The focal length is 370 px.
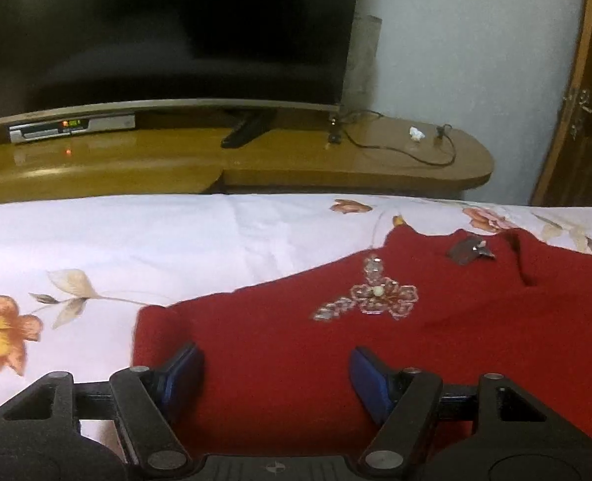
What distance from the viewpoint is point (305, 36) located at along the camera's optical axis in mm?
604

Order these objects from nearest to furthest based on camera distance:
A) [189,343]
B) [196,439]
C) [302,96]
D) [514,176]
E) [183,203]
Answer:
[196,439], [189,343], [183,203], [302,96], [514,176]

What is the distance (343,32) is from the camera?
61.3 cm

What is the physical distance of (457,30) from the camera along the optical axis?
0.871 meters

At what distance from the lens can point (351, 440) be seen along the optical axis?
11.9 centimetres

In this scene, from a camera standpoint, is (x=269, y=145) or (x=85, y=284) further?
(x=269, y=145)

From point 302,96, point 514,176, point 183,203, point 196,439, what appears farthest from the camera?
point 514,176

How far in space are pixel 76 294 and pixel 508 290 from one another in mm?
256

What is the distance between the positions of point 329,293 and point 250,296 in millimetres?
41

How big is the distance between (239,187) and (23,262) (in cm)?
40.9

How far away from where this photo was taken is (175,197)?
0.262m

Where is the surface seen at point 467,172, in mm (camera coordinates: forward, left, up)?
(710, -363, 147)

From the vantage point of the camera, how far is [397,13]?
825 millimetres

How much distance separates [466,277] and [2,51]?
780 millimetres

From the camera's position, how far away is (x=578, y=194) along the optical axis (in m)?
1.142

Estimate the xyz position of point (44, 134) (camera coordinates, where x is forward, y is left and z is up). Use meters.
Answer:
(0.570, 0.485, 0.216)

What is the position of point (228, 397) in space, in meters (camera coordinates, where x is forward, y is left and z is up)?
(0.125, 0.024, -0.058)

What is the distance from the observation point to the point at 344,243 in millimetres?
233

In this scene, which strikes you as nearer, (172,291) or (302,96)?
(172,291)

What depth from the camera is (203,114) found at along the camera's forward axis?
68.3cm

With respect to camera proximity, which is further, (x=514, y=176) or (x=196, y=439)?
(x=514, y=176)

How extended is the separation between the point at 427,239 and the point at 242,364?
0.167 metres

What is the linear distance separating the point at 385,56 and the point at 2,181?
94.1 cm
